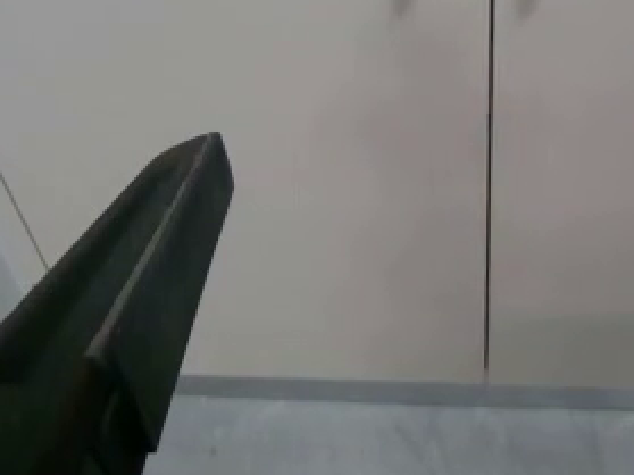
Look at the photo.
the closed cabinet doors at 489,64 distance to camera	0.50 metres.
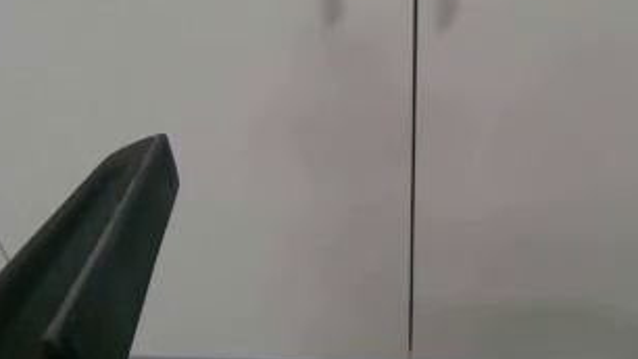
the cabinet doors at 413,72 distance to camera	0.51 metres.
